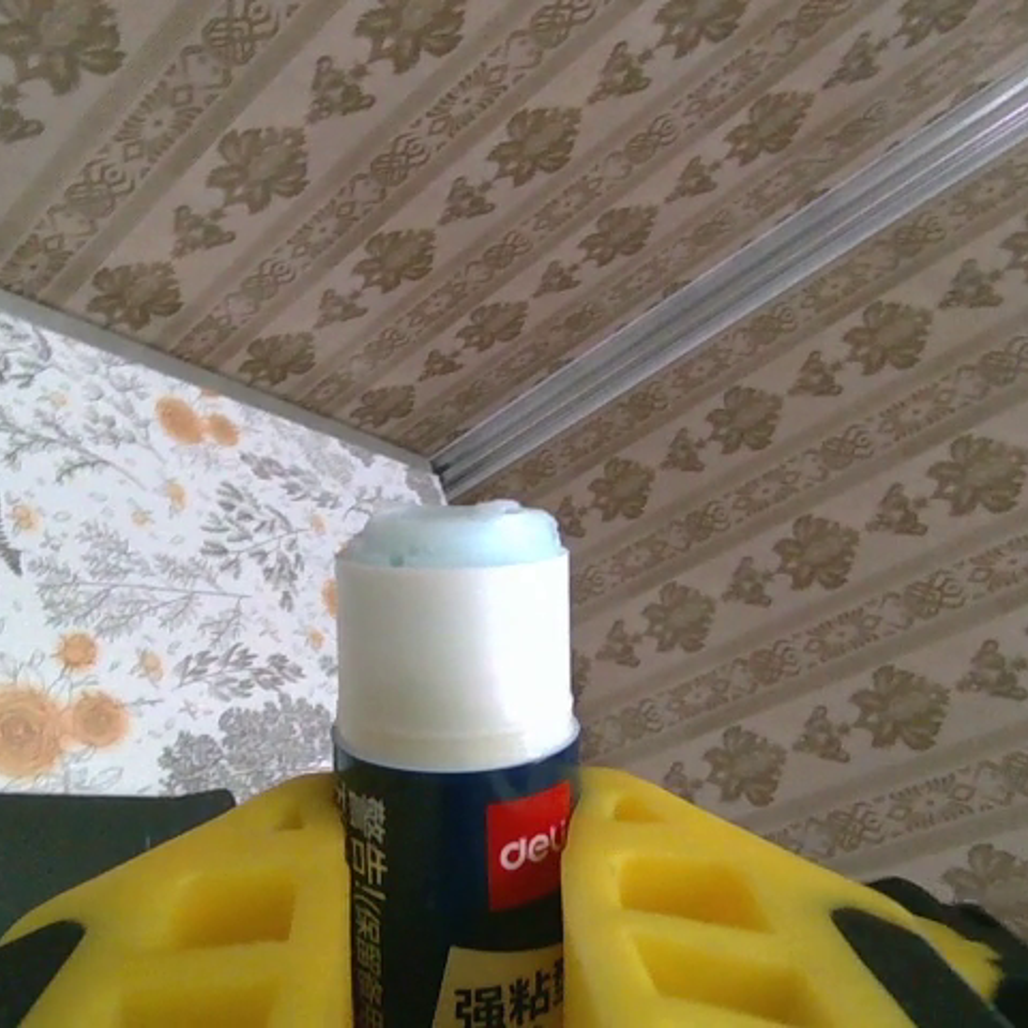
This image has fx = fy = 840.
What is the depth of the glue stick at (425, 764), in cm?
8.0
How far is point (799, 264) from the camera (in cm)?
76.3
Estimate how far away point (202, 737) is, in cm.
48.2
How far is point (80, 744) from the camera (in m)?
0.420
